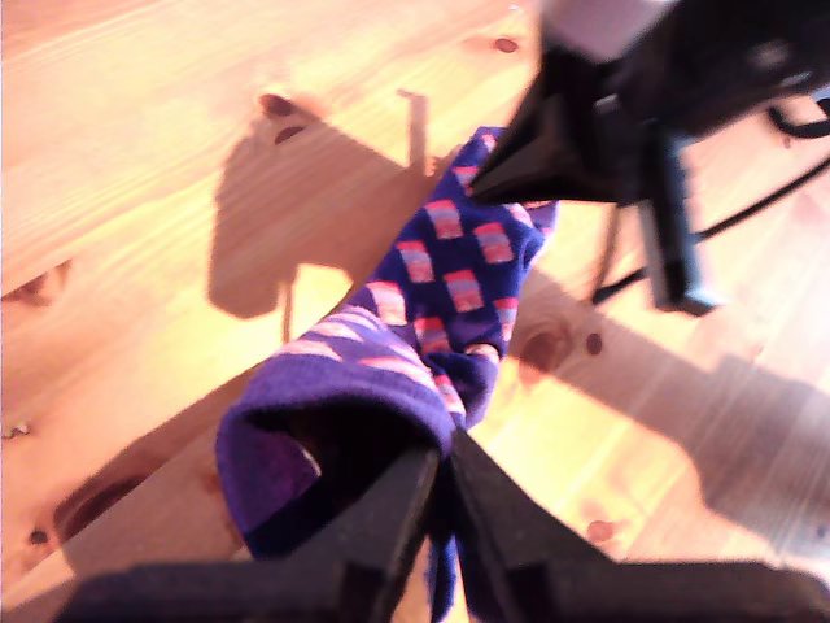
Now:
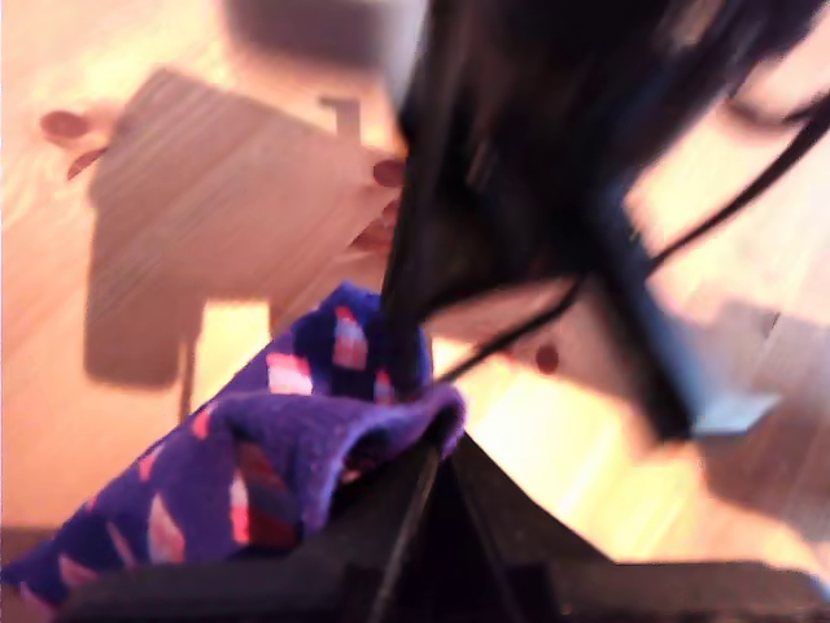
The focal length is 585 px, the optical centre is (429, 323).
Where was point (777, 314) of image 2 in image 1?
[761, 348]
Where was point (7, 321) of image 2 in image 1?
[222, 235]
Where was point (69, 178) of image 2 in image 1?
[276, 143]
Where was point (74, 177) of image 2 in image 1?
[280, 143]
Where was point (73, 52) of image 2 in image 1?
[286, 54]
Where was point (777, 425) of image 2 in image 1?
[756, 430]
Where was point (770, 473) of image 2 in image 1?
[748, 465]
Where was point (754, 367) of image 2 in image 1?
[742, 384]
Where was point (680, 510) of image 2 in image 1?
[680, 478]
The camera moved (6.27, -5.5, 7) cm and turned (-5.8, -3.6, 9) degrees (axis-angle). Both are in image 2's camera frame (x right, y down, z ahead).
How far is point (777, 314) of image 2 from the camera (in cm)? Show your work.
Match in image 1: (761, 348)
Lens distortion: small
With the camera's turn undone = (761, 348) rotated by (5.8, 3.6, -9) degrees = (808, 231)
Shift in y = 231 - 314 = -83 px
Pixels from centre = 231 - 323 = -92 px
Depth = (focal length × move down - pixels from centre × move ahead) / shift = (585 × (-5.5) - (-92) × 7) / (-83) = (-3217.5 - (-644)) / (-83) = -2573.5 / (-83) = 31.0 cm
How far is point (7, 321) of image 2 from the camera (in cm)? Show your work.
Match in image 1: (222, 235)
Lens distortion: small
With the camera's turn undone = (222, 235) rotated by (5.8, 3.6, -9) degrees = (243, 207)
Shift in x = 243 - 7 = 236 px
Pixels from centre = 243 - 429 = -186 px
Depth = (focal length × move right - pixels from centre × move ahead) / shift = (585 × 6.27 - (-186) × 7) / 236 = (3667.95 - (-1302)) / 236 = 4969.95 / 236 = 21.1 cm
